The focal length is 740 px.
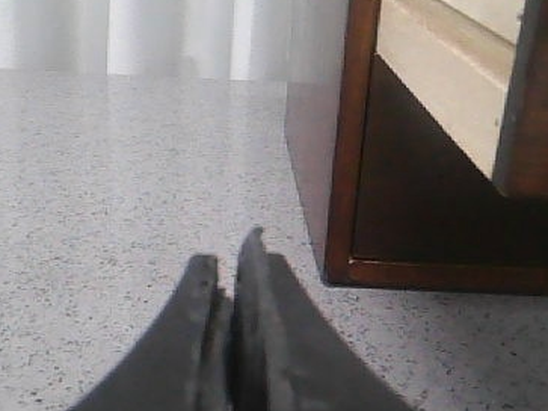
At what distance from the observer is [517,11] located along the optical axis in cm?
17.8

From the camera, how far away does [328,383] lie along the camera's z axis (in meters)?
0.08

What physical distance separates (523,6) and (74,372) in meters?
0.21

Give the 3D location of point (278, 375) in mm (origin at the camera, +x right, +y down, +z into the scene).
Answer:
(0, 19, 87)

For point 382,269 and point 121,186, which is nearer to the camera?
point 382,269

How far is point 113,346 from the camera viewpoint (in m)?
0.30

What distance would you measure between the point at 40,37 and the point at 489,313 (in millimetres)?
560

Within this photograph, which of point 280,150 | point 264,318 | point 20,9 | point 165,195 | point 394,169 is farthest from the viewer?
point 20,9

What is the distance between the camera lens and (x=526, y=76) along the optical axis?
174 millimetres

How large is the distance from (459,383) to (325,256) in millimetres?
87

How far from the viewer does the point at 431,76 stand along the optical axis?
0.25 metres

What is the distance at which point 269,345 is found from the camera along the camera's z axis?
94mm

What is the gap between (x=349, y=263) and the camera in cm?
35.8

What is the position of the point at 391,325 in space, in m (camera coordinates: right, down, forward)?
(0.051, 0.052, 0.334)

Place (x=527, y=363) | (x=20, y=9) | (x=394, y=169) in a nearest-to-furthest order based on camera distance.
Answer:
(x=527, y=363)
(x=394, y=169)
(x=20, y=9)

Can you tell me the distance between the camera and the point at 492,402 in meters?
0.29

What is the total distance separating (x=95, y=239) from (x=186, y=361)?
317 millimetres

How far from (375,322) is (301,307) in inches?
9.27

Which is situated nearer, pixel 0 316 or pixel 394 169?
pixel 0 316

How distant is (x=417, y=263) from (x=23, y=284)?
0.609 ft

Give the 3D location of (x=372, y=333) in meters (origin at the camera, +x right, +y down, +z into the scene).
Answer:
(0.042, 0.054, 0.327)

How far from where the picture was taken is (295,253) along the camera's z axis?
1.290ft

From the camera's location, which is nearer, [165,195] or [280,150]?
[165,195]
